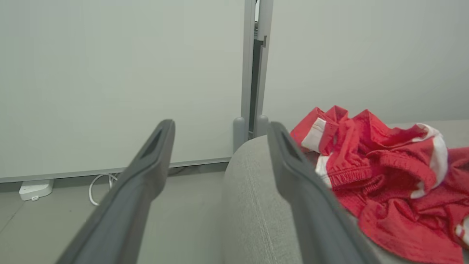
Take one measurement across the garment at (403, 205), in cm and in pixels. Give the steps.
Physical size: about 14.6 cm
Opposite edges: (392, 252), (423, 124)
Apparent size = sqrt((423 - 392)^2 + (252 - 124)^2) = 132 px
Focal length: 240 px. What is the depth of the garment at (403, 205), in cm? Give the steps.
Distance from the camera = focal length * physical size / apparent size = 240 * 14.6 / 132 = 26.5 cm
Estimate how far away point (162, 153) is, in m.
0.088
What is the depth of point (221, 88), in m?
0.735
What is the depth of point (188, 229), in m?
0.696
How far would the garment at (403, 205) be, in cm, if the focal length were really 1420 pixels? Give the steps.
Distance from the camera = focal length * physical size / apparent size = 1420 * 14.6 / 132 = 157.1 cm
